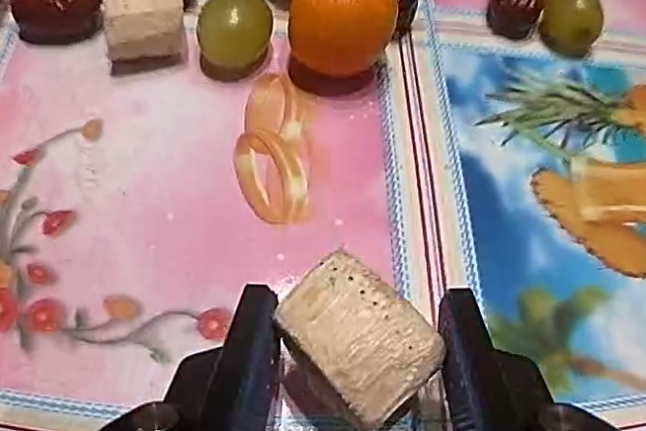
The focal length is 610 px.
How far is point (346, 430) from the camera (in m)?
0.129
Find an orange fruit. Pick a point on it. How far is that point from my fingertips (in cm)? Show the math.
Where the fingertips would meet: at (358, 303), depth ≈ 13.1 cm
Orange fruit: at (346, 5), depth ≈ 16.9 cm
Ahead = object depth − fingertip depth = 16.9 − 13.1 = 3.8 cm
Right of the fingertips ≈ -0.3 cm
Down from the fingertips ≈ -7.4 cm
Total distance = √(ahead² + right² + down²) = √(3.8² + (-0.3)² + (-7.4)²) = 8.3 cm
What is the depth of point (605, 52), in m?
0.223
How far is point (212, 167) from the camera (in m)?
0.167
